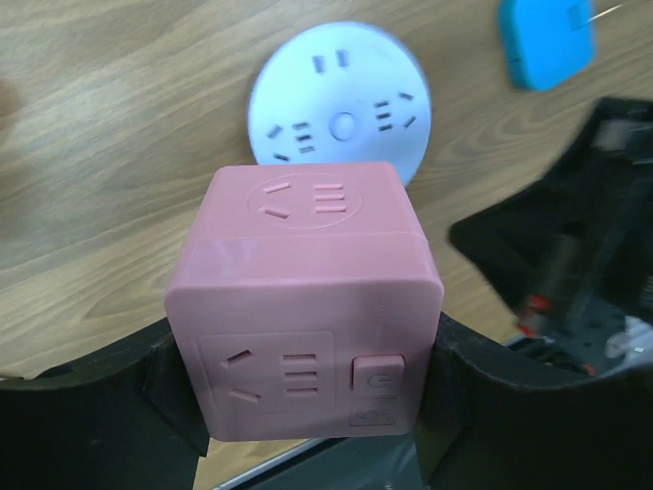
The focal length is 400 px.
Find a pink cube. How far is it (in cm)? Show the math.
Location: (304, 295)
Endpoints: (165, 306), (442, 296)
Size in pixels = √((442 - 165)² + (306 - 296)²) = 277 px
True size ≈ 6.0 cm
Depth = focal length · true size / size in pixels = 400 · 6.0 / 277 = 8.7 cm
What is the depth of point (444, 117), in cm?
26.6
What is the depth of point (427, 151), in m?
0.271
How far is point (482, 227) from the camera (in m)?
0.221
